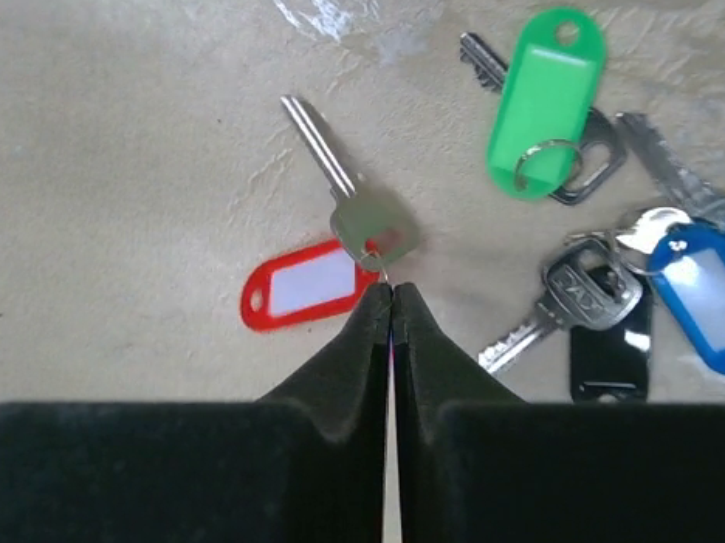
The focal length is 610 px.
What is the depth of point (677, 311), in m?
0.165
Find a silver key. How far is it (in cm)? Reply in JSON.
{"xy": [573, 300], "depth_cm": 16.8}
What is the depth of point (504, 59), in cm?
15.6
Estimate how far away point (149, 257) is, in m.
0.188
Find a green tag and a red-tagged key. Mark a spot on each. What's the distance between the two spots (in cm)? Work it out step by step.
Green tag: at (560, 56), depth ≈ 15.0 cm
Red-tagged key: at (315, 283), depth ≈ 18.2 cm
Offset across the image ≈ 8.8 cm
Depth offset = 18.2 - 15.0 = 3.2 cm
Distance = sqrt(offset across the image^2 + depth offset^2) = sqrt(8.8^2 + 3.2^2) = 9.4 cm
